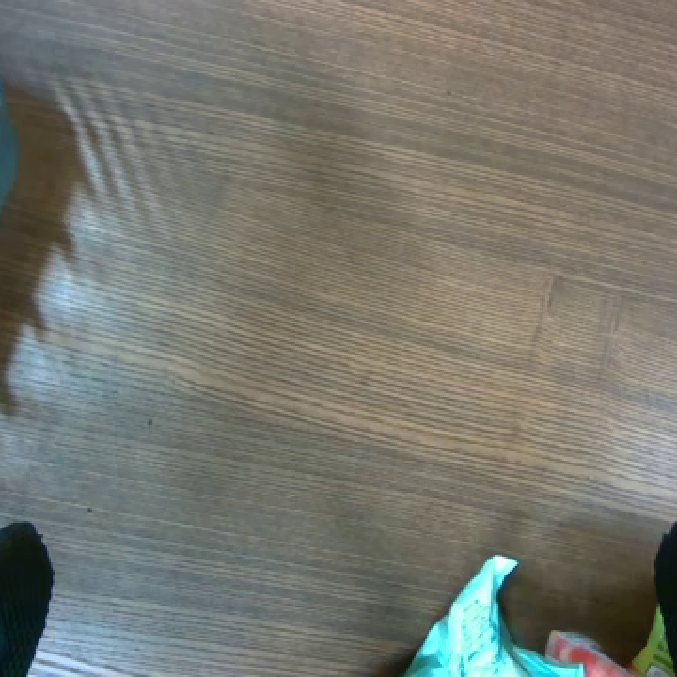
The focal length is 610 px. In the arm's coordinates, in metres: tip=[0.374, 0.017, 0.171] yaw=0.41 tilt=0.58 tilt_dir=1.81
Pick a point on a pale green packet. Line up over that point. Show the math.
Pale green packet: at (471, 647)
Spot straight below the gripper: (310, 461)
Offset right in the picture: about 0.066 m
Offset up in the picture: about -0.073 m
Picture right, in the arm's axes = (cos(yaw), sin(yaw)) = (cos(0.41), sin(0.41)) = (0.917, 0.399)
Picture up, in the arm's axes = (-sin(yaw), cos(yaw)) = (-0.399, 0.917)
Move = offset right * picture right + offset up * picture up = 0.066 * (0.917, 0.399) + (-0.073) * (-0.399, 0.917) = (0.090, -0.041) m
Goal = tip + move = (0.374, 0.017) + (0.090, -0.041) = (0.464, -0.024) m
Distance to move = sqrt(0.090^2 + (-0.041)^2) = 0.099 m
Lined up to begin with (within 0.02 m)? 0.099 >= 0.02, so no
